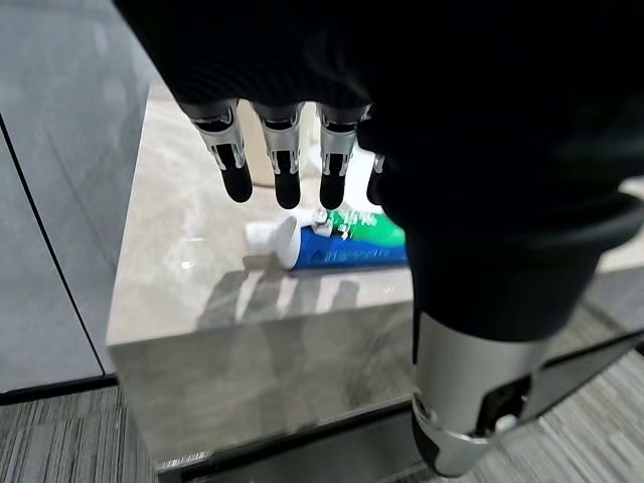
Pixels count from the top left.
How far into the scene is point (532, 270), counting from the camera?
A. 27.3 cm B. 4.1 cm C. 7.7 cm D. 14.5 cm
C. 7.7 cm
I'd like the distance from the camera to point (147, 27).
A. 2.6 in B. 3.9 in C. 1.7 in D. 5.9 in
A. 2.6 in
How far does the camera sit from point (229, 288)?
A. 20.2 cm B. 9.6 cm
A. 20.2 cm
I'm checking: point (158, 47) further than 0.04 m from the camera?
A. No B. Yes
B. Yes
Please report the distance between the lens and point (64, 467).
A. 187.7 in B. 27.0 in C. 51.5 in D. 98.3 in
B. 27.0 in
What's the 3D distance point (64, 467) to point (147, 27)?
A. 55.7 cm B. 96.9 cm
B. 96.9 cm
